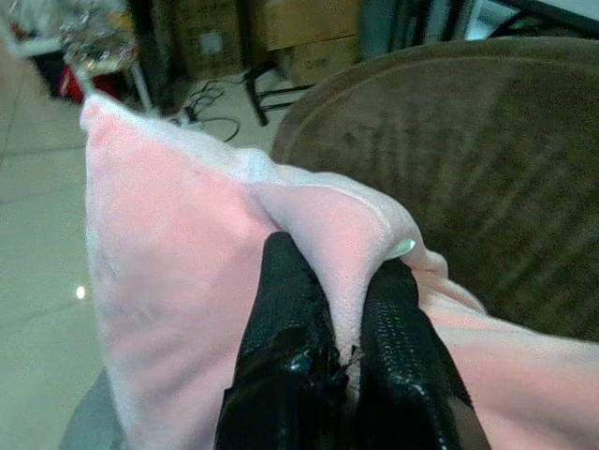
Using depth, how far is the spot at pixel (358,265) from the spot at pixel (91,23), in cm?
177.0 centimetres
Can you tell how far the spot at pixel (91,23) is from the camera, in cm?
144.9 centimetres
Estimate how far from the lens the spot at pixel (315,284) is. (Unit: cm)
6.6 centimetres
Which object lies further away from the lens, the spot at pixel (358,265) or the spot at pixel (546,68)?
The spot at pixel (546,68)
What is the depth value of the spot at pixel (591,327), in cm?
41.6 centimetres
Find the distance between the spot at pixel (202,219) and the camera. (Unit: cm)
12.4 centimetres
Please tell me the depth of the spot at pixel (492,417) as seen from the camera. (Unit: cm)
8.2 centimetres
